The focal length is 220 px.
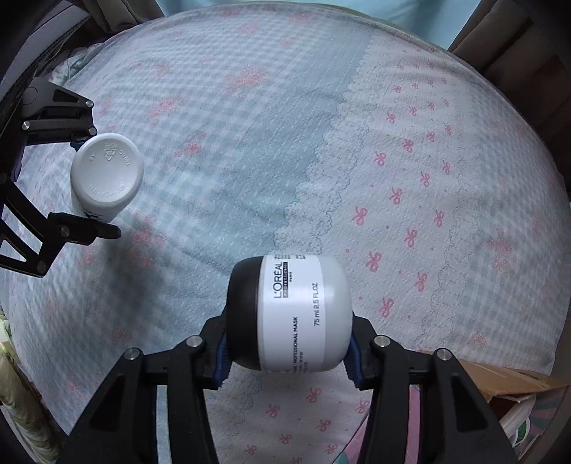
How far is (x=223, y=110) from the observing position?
19.2 cm

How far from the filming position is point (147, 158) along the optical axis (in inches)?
7.38

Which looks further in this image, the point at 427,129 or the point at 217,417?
the point at 427,129

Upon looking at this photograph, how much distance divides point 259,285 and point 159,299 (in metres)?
0.139

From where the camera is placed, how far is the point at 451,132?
177 mm

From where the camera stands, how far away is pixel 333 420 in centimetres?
14.2

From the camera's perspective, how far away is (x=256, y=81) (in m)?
0.197

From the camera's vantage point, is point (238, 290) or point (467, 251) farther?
point (467, 251)

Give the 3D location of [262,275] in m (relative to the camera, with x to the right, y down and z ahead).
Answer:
(-0.009, 0.012, 0.080)

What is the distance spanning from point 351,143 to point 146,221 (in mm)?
205

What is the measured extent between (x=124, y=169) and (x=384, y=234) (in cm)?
20.5

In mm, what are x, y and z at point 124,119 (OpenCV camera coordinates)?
(-219, -169, 200)

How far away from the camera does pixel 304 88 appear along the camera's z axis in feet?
0.632

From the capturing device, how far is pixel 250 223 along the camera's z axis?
17.3 centimetres

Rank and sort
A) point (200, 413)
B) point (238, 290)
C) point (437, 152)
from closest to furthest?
point (200, 413)
point (238, 290)
point (437, 152)

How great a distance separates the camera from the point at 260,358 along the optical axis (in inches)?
2.98

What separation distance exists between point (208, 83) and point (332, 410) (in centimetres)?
36.6

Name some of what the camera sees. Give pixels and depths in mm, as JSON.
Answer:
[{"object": "mask jar", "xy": [293, 314], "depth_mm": 72}]
